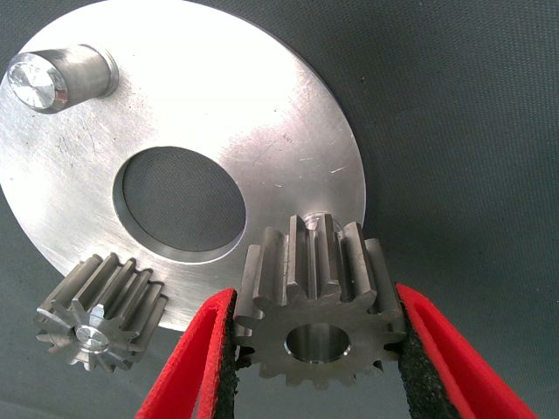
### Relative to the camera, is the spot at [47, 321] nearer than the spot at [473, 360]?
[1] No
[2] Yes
1

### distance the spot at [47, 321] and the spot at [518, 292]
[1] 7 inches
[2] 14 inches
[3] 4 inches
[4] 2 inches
1

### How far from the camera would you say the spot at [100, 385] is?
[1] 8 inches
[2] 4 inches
1

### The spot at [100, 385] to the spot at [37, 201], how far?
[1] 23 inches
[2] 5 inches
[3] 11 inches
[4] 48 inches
2

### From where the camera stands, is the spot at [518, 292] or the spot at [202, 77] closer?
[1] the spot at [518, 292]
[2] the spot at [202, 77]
2

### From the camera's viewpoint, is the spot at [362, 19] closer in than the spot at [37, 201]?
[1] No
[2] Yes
2

